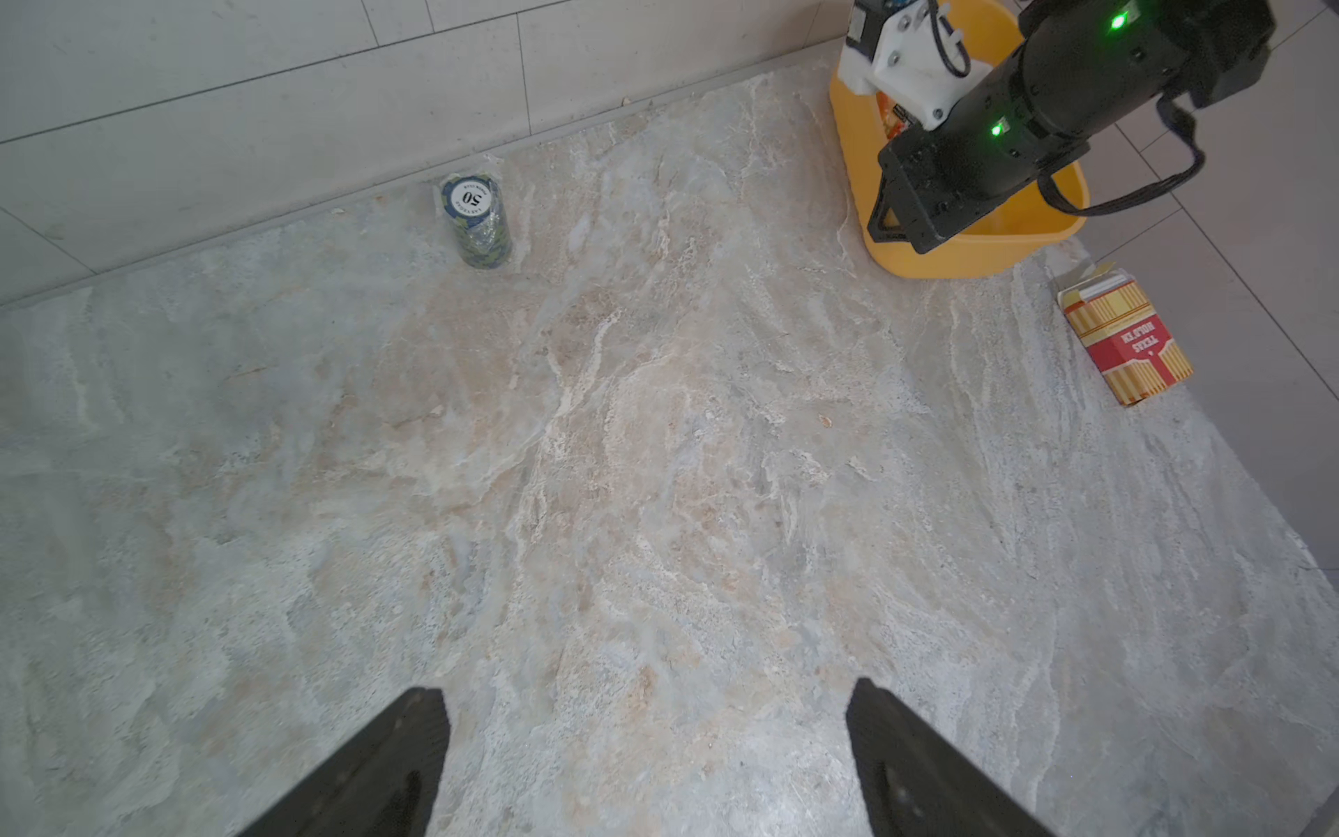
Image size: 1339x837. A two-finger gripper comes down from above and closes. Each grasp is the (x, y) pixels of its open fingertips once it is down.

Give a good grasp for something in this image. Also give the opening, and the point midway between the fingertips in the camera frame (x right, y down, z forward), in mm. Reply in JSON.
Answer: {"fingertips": [[439, 241], [522, 224]], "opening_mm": 58, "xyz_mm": [-122, -133, 332]}

